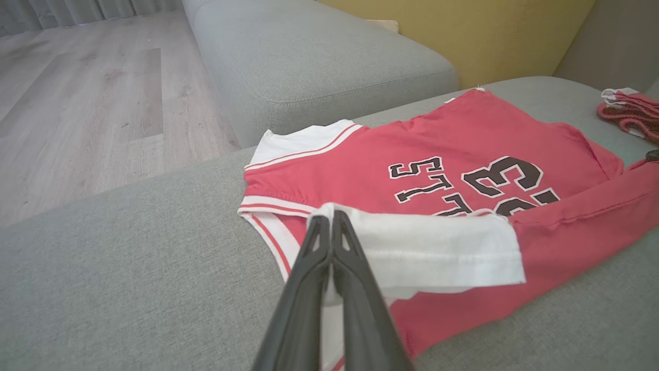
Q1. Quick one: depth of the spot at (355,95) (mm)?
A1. ~535 mm

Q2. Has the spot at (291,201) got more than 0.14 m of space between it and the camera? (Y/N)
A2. Y

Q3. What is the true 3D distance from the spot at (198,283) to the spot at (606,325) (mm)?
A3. ~301 mm

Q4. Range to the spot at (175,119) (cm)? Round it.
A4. ~106 cm

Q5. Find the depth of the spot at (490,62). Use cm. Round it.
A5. ~63 cm

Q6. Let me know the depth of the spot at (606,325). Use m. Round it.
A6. ~0.17 m

